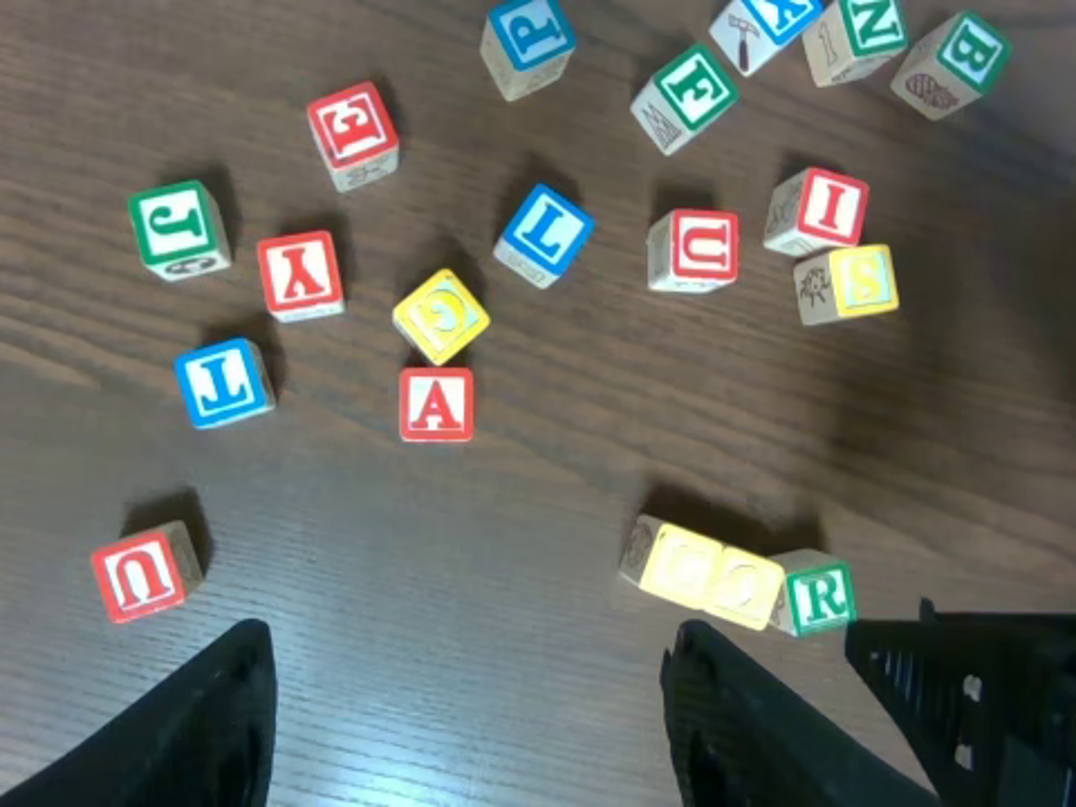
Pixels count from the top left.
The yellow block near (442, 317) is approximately 33 mm in width.
